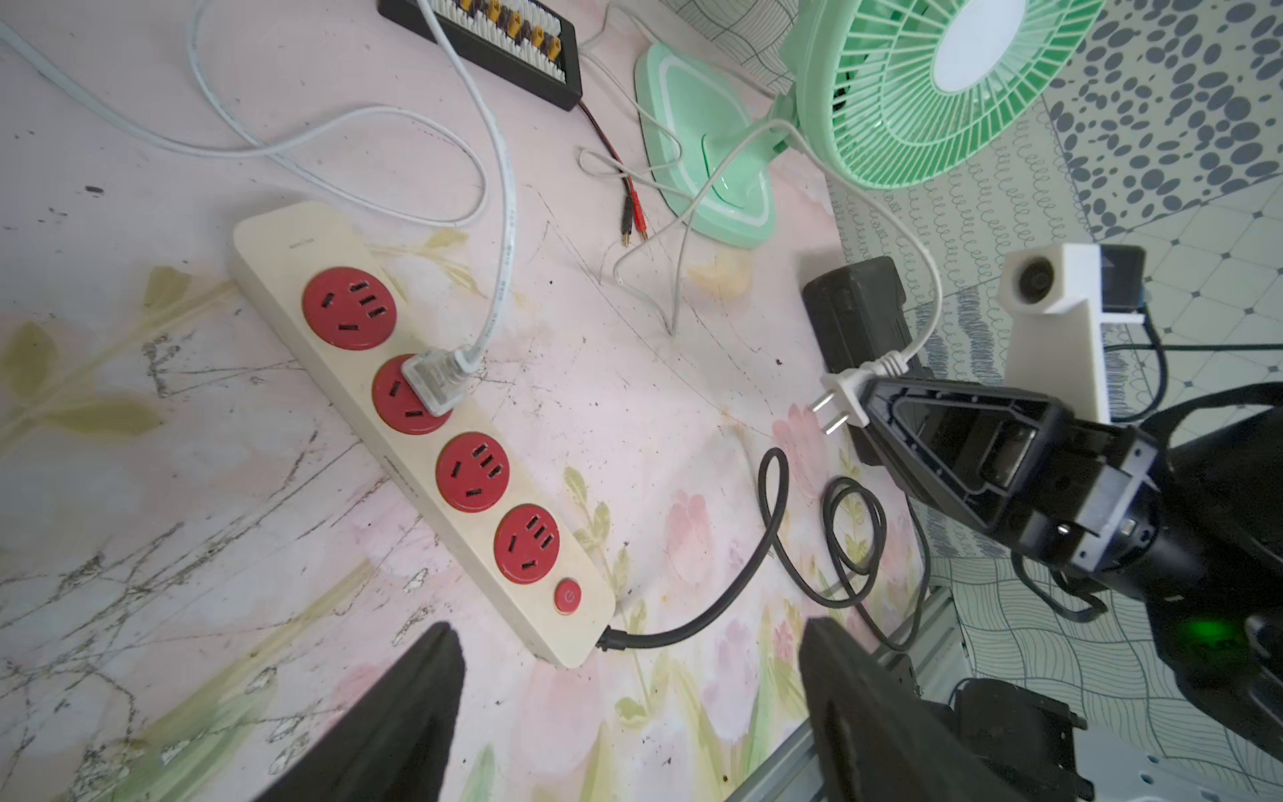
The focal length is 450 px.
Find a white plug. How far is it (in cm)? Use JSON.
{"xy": [430, 381], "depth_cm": 20.2}
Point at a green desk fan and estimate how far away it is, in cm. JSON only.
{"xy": [937, 83], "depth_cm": 31.9}
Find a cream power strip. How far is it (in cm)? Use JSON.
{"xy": [278, 236], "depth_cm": 19.4}
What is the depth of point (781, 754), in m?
0.36
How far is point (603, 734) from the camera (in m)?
0.27
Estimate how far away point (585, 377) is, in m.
0.32
